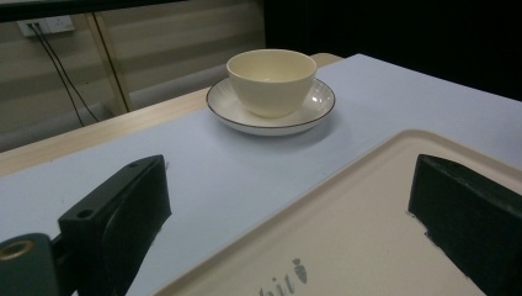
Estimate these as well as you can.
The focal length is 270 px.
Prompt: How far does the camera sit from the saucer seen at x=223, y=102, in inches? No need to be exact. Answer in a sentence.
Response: Looking through the camera, the saucer seen at x=223, y=102 is about 16 inches away.

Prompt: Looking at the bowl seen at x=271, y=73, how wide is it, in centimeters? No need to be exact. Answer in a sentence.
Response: Measured across, the bowl seen at x=271, y=73 comes to 10 centimeters.

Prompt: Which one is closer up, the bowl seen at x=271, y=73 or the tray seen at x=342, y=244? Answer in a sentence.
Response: In this photo, of the bowl seen at x=271, y=73 and the tray seen at x=342, y=244, the one closer to the camera is the tray.

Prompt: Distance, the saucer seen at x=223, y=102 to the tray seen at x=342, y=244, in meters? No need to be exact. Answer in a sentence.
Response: A string stretched from the saucer seen at x=223, y=102 to the tray seen at x=342, y=244 would measure 0.26 meters.

